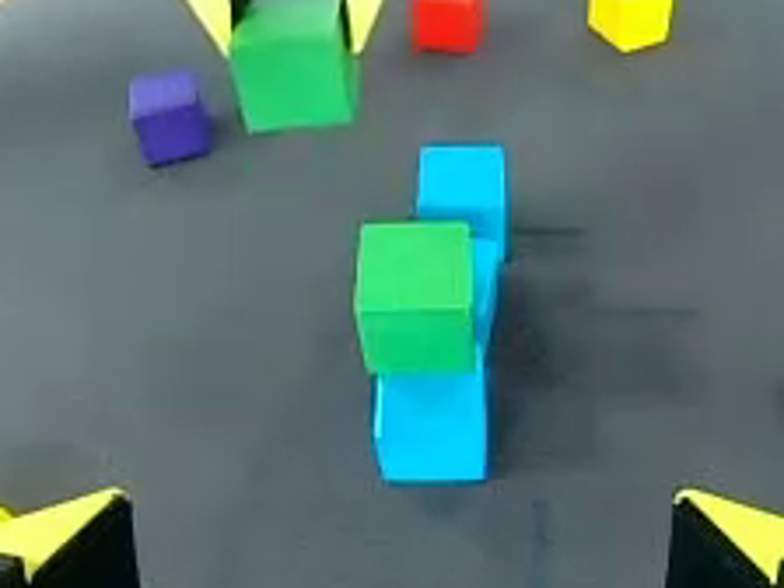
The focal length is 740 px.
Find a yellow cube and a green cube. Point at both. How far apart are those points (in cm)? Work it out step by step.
Yellow cube: pixel (628, 8), depth ≈ 34.3 cm
Green cube: pixel (292, 68), depth ≈ 19.9 cm
Difference in the image plane ≈ 15.1 cm
Depth difference = 34.3 - 19.9 = 14.4 cm
Total distance = sqrt(difference in the image plane^2 + depth difference^2) = sqrt(15.1^2 + 14.4^2) = 20.9 cm
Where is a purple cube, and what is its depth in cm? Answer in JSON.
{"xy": [169, 113], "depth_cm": 30.0}
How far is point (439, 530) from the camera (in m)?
0.200
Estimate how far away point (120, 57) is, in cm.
38.6
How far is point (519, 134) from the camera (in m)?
0.316
